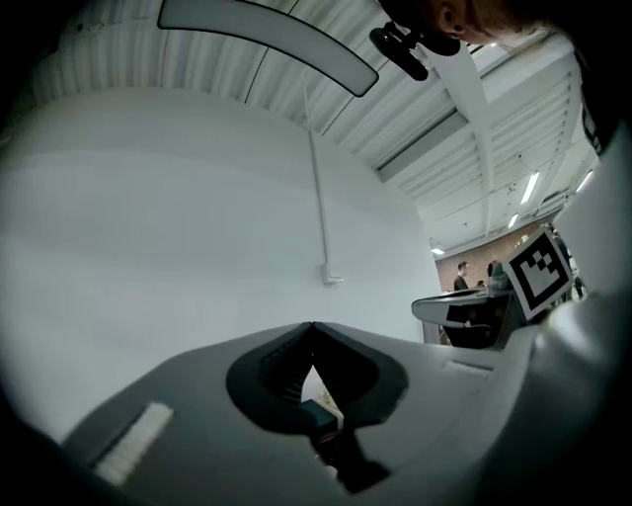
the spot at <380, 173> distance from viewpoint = 67 in
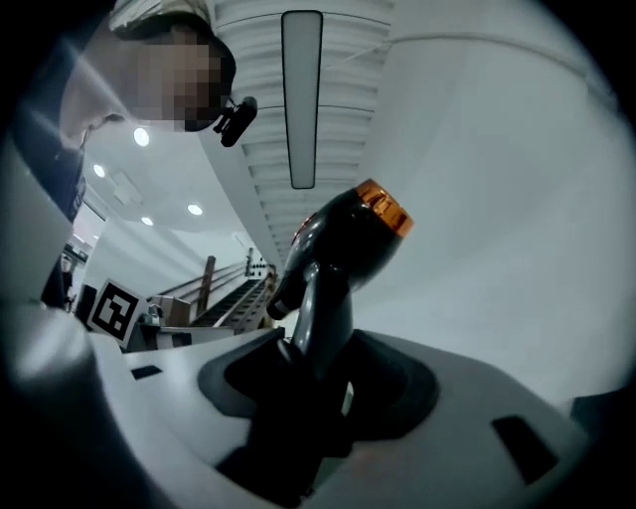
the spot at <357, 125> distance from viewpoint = 38 in
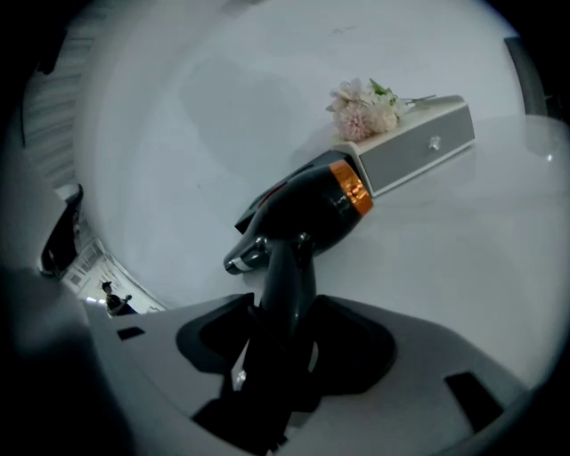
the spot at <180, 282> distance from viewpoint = 22 in
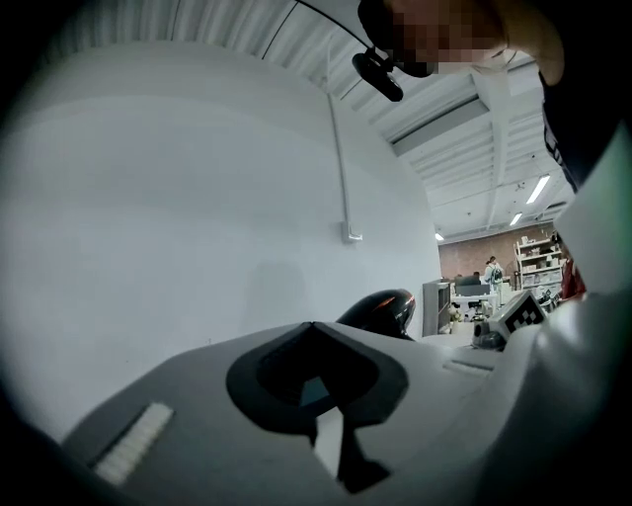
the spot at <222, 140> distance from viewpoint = 15 in
